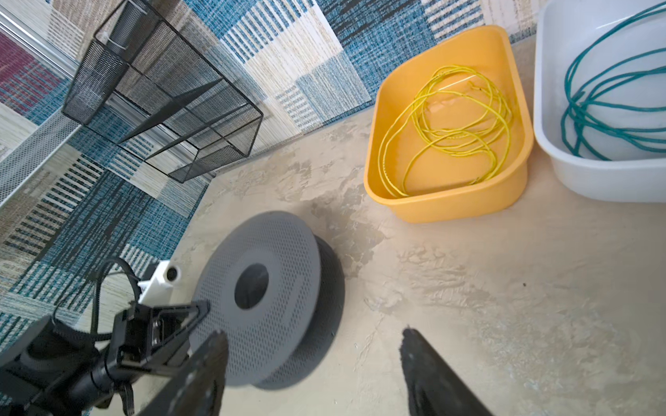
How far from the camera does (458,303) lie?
10.50 inches

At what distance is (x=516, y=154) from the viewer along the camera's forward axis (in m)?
0.297

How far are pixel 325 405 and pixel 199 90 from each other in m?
0.546

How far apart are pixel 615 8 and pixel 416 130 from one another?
0.223 meters

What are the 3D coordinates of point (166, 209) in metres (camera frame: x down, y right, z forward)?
(0.005, -0.526, 0.805)

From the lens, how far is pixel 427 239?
0.317m

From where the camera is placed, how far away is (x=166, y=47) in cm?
55.1

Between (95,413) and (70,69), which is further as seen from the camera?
(70,69)

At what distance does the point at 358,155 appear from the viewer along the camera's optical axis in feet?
1.539

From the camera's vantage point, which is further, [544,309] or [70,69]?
[70,69]

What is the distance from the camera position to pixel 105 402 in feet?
1.098

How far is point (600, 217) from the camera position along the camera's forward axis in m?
0.239

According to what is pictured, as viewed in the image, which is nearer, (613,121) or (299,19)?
(613,121)

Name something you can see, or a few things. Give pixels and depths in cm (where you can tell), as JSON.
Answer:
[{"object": "yellow tub", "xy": [448, 204], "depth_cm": 26.7}, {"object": "teal cable", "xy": [612, 105]}, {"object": "white tub", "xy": [616, 183], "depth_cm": 20.9}, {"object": "yellow cable", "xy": [446, 138]}]

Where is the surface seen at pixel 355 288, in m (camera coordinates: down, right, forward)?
(0.093, 0.027, 0.338)

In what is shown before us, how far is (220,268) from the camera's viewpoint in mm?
386

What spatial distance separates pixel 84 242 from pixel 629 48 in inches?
40.34

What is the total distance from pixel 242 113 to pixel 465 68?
1.550 feet
